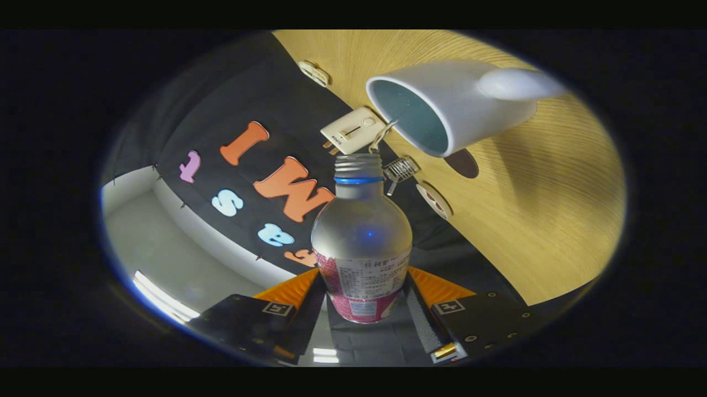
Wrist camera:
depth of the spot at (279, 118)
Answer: ~0.708 metres
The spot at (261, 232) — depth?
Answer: ~1.089 metres
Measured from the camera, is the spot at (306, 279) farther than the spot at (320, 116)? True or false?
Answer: False
